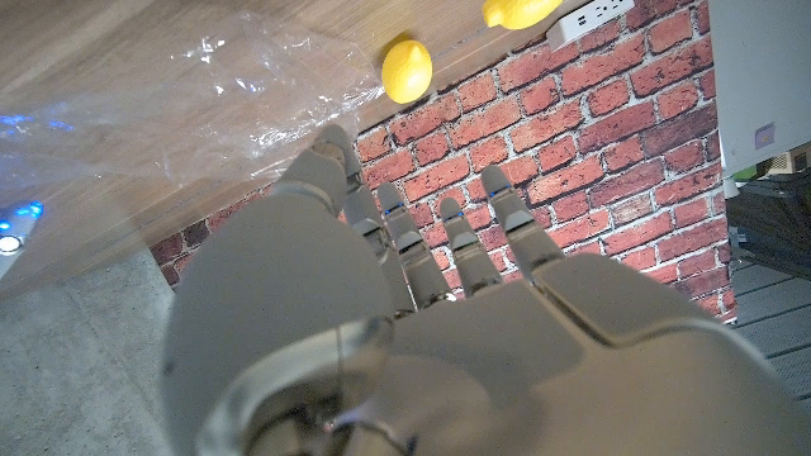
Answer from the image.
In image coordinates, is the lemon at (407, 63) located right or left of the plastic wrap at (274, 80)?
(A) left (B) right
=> (B)
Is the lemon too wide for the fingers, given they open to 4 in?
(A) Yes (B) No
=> (B)
